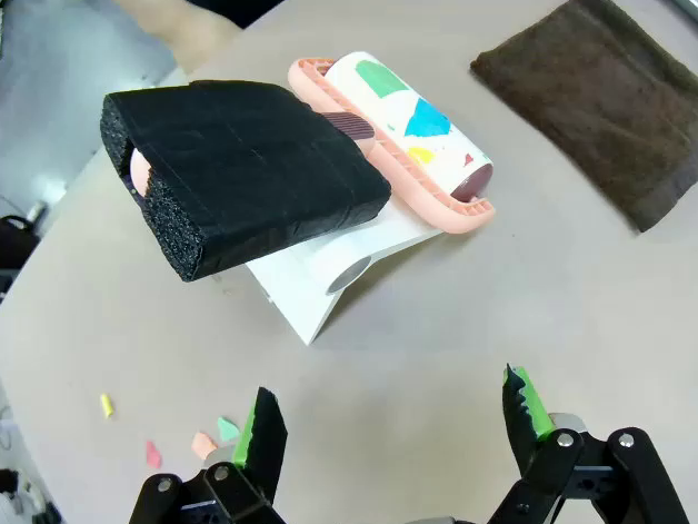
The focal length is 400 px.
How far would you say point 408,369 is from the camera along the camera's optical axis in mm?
230

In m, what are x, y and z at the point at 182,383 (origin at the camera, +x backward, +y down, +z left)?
(-0.257, 0.084, 0.117)

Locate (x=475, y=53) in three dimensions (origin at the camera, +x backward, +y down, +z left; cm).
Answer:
(-25.5, -15.2, -9.0)

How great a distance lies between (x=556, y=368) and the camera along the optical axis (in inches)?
8.37

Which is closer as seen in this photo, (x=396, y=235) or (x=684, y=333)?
(x=396, y=235)

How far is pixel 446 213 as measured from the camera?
0.172m

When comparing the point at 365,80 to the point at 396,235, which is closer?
the point at 396,235

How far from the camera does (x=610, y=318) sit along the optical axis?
21.0 cm

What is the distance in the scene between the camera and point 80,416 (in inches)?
10.70

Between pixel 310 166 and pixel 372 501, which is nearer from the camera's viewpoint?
pixel 310 166

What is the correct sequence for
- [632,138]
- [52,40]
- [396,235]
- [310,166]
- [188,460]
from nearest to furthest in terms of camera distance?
[310,166], [396,235], [632,138], [188,460], [52,40]

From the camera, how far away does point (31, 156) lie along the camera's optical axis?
47.97 inches

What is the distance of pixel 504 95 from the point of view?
24.1 centimetres

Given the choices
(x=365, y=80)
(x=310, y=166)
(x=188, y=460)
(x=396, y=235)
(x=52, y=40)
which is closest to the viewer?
(x=310, y=166)

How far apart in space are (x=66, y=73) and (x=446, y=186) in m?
1.804

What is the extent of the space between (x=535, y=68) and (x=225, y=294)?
10.38 inches

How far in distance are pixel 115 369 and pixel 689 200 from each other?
44.7 cm

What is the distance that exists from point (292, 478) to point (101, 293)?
0.208 metres

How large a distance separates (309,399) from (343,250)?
0.126m

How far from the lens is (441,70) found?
257 millimetres

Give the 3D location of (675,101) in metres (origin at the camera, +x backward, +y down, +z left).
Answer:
(-0.207, -0.122, -0.237)

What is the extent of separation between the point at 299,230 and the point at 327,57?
0.683 feet

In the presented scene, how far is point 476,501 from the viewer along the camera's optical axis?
0.208 meters
